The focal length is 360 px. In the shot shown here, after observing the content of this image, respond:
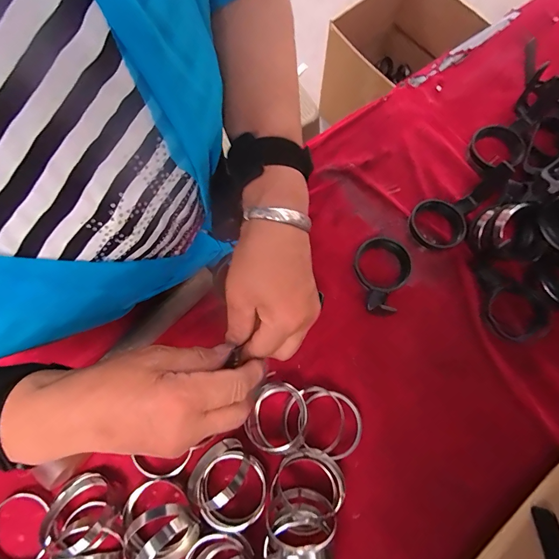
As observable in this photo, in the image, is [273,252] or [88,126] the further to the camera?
[273,252]

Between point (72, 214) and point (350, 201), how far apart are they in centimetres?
38.7

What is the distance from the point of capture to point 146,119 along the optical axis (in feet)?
0.644

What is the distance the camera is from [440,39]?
1.234m

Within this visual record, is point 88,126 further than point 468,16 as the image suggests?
No

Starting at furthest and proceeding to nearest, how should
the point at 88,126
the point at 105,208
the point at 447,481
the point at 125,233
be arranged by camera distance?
the point at 447,481 → the point at 125,233 → the point at 105,208 → the point at 88,126

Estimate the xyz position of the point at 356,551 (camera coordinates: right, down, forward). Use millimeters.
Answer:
(82, 288, 378)

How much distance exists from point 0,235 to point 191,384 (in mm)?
132

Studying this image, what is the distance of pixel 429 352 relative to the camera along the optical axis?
0.447 m

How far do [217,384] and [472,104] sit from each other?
23.07 inches

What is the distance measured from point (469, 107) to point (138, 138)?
0.555 metres

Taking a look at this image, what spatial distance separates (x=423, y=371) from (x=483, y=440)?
0.318 ft

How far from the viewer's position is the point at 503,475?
0.398 metres

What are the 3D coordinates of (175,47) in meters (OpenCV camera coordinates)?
(-0.056, -0.124, 0.192)

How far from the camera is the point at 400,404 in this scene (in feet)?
1.418

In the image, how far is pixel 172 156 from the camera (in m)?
0.222

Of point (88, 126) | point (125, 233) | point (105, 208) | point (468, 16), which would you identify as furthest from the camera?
point (468, 16)

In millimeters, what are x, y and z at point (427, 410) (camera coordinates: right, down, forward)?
(177, 157, 427)

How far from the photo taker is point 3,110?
0.153 meters

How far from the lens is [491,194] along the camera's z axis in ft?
1.669

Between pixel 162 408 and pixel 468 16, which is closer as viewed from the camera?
pixel 162 408

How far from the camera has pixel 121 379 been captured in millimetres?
223

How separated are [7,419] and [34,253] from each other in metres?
0.110
